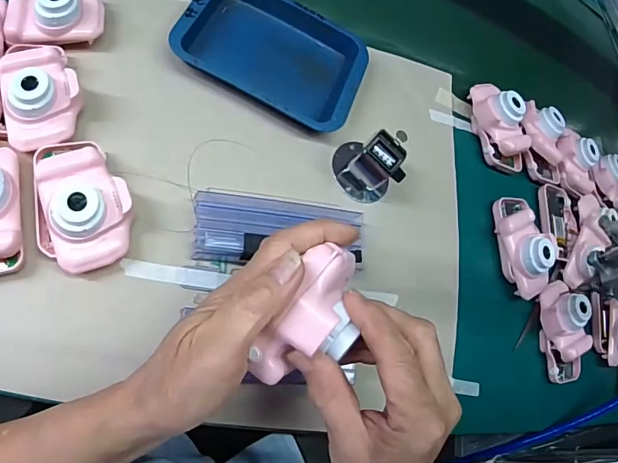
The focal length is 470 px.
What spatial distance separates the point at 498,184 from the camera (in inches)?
18.32

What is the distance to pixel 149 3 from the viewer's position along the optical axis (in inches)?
14.46

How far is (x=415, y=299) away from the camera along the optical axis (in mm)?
388

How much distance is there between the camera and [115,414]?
20.0cm

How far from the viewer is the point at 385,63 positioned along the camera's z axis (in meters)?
0.450

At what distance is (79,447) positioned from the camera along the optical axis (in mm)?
201

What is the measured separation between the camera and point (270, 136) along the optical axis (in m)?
0.378

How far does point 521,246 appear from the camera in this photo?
0.421 meters

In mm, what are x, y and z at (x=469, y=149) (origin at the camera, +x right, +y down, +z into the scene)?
(170, -86, 467)

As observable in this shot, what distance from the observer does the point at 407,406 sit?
0.688 feet
